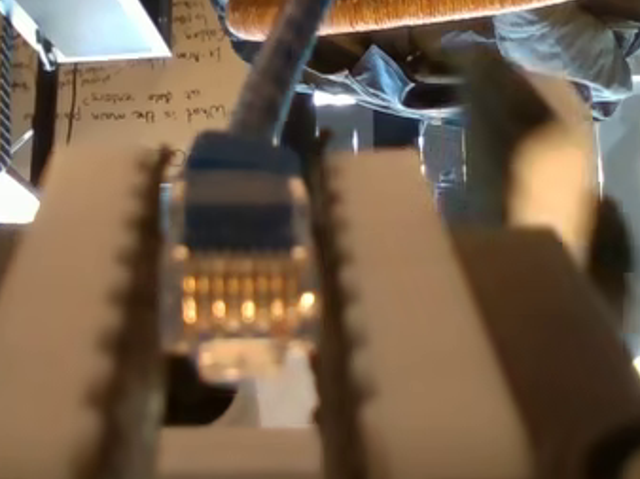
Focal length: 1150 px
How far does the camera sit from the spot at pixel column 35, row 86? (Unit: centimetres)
Roughly 236.7 centimetres from the viewpoint.
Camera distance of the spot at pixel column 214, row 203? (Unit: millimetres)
It's roughly 98 millimetres from the lens.
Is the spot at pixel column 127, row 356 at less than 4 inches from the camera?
yes
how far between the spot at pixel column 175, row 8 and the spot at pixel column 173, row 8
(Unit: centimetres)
Best guess: 0.7 centimetres.
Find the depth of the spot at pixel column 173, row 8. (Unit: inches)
It's about 93.3 inches away.
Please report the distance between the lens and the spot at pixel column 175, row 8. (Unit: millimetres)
About 2376 millimetres from the camera.
